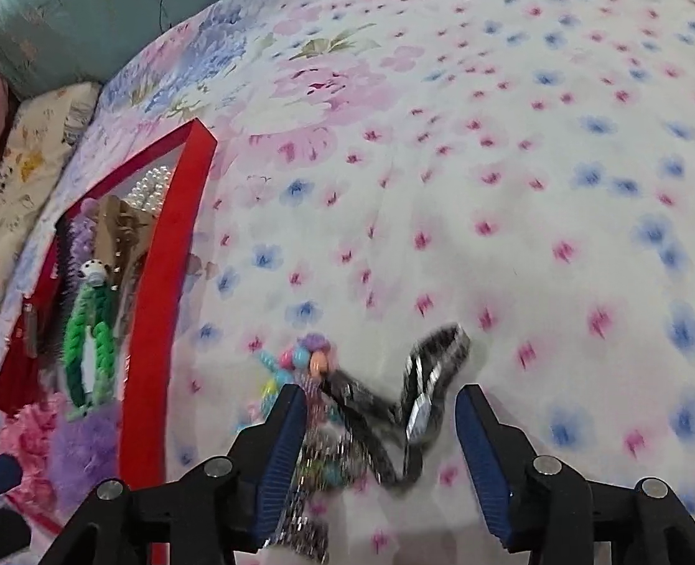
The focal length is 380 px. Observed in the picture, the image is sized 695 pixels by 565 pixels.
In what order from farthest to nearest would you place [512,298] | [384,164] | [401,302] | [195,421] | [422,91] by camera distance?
[422,91]
[384,164]
[195,421]
[401,302]
[512,298]

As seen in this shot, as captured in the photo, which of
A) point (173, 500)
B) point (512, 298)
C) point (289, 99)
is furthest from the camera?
point (289, 99)

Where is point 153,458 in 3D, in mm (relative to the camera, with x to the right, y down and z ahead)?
(-97, 84, 156)

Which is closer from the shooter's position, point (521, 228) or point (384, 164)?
point (521, 228)

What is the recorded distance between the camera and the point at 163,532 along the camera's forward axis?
6.3cm

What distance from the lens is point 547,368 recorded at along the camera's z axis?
10.3 centimetres

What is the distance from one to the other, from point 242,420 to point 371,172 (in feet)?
0.451

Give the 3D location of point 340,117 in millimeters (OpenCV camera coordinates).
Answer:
(-6, -104, 226)

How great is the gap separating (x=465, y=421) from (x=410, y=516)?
0.138ft

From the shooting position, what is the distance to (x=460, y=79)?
0.660 ft

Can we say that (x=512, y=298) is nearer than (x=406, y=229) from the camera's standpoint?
Yes

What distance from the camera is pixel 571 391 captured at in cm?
9.5

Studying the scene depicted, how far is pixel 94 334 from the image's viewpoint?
18.2cm

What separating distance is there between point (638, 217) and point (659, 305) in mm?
36

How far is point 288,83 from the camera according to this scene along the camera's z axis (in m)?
0.275

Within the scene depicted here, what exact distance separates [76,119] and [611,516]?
2.531 feet

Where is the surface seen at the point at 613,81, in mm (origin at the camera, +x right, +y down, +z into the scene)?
(133, -105, 140)

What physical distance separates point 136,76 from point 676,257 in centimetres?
61.8

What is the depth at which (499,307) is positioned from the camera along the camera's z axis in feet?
0.400

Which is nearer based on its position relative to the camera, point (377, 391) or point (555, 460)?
point (555, 460)

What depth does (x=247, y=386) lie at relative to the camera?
0.556 feet

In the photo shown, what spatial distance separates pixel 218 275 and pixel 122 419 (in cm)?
9.4

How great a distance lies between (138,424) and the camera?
15.5 cm
